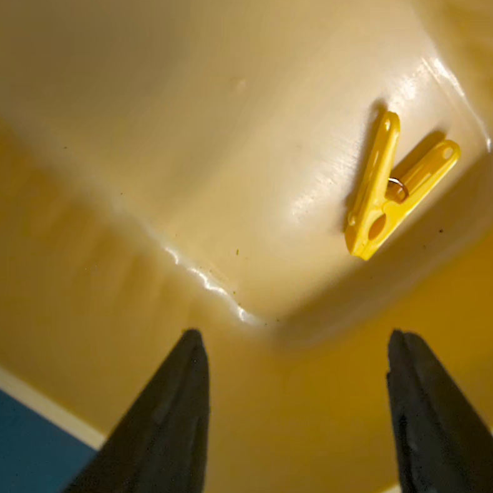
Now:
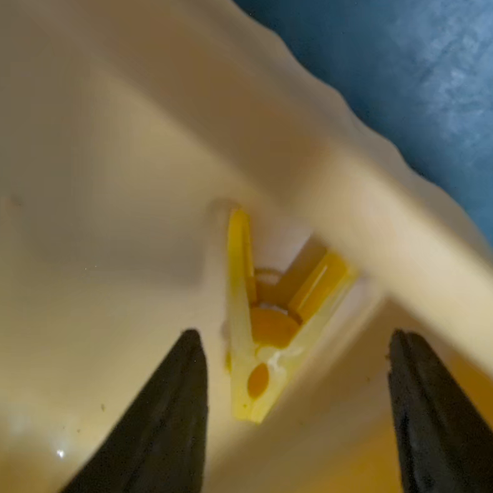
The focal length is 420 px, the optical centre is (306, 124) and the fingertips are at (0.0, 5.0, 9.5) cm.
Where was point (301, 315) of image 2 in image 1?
[407, 187]
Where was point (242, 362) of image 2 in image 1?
[365, 217]
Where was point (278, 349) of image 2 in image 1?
[397, 204]
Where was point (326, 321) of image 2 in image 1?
[429, 186]
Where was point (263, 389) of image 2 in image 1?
[378, 232]
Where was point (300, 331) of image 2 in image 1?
[409, 196]
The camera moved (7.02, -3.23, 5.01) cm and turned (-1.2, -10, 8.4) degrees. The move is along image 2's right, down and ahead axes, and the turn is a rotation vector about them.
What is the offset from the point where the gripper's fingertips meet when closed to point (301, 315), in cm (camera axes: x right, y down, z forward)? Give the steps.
Match in image 1: (407, 187)
Lens distortion: small
Without the rotation = (407, 187) rotated by (1.2, 10, -8.4) degrees = (496, 160)
Shift in x = 496 − 301 = 195 px
Pixels from centre = 496 − 306 = 190 px
Depth = (focal length × move right − pixels from centre × move ahead) ÷ shift = (420 × 7.02 − 190 × 5.01) ÷ 195 = (2948.4 − 951.9) ÷ 195 = 1996.5 ÷ 195 = 10.2 cm
Right of the camera ≈ -0.1 cm
Down from the camera ≈ 4.4 cm
From the fingertips = (right, down, depth) − fingertips = (-0.1, 4.4, 10.2) − (0.0, 5.0, 9.5) = (-0.1, -0.6, 0.7) cm
Between the fingers? maybe
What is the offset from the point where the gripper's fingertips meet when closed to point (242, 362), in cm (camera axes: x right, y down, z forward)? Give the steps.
Match in image 1: (365, 217)
Lens distortion: small
Without the rotation = (365, 217) rotated by (1.2, 10, -8.4) degrees = (455, 196)
Shift in x = 455 − 242 = 213 px
Pixels from centre = 455 − 306 = 149 px
Depth = (focal length × move right − pixels from centre × move ahead) ÷ shift = (420 × 7.02 − 149 × 5.01) ÷ 213 = (2948.4 − 746.49) ÷ 213 = 2201.91 ÷ 213 = 10.3 cm
Right of the camera ≈ -1.6 cm
Down from the camera ≈ 5.5 cm
From the fingertips = (right, down, depth) − fingertips = (-1.6, 5.5, 10.3) − (0.0, 5.0, 9.5) = (-1.6, 0.5, 0.8) cm
Between the fingers? yes
